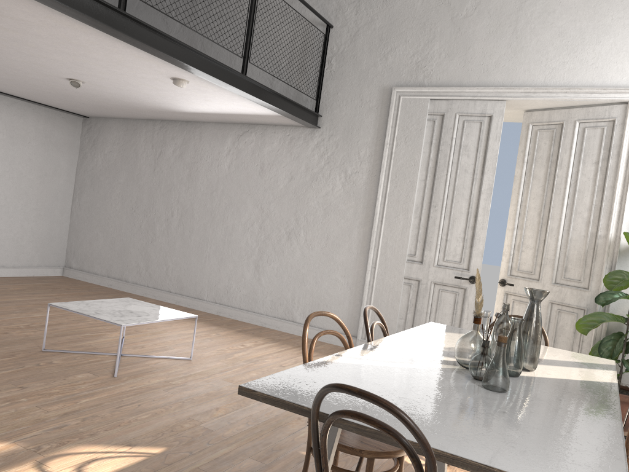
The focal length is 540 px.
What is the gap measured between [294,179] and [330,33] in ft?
5.75

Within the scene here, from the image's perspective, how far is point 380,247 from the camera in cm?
600

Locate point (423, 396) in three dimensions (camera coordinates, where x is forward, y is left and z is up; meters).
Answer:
(1.90, -0.38, -0.54)

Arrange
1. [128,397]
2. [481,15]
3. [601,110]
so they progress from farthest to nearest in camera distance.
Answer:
[481,15] → [601,110] → [128,397]

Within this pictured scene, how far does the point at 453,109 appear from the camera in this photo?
225 inches

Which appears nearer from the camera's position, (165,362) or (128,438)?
(128,438)

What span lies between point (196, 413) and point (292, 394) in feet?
6.70

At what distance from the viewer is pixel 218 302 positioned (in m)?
7.01

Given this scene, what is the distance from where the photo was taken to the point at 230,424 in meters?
3.44

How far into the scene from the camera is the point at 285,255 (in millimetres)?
6570

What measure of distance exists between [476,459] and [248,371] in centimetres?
344

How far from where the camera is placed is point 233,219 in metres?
6.95

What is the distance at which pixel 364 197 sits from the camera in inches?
241

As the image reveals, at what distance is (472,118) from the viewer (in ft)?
18.5

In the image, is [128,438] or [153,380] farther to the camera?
[153,380]

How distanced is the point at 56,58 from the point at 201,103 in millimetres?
1562

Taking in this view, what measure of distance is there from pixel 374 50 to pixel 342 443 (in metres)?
4.93

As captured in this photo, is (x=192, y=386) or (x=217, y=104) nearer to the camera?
(x=192, y=386)

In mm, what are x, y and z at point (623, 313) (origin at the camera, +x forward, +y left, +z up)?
(4892, -2772, -650)

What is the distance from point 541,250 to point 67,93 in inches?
222

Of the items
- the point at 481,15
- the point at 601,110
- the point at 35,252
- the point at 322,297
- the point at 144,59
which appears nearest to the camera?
the point at 144,59

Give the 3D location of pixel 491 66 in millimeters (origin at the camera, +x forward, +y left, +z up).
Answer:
(5516, -1795, 1761)

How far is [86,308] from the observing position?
4.39 metres
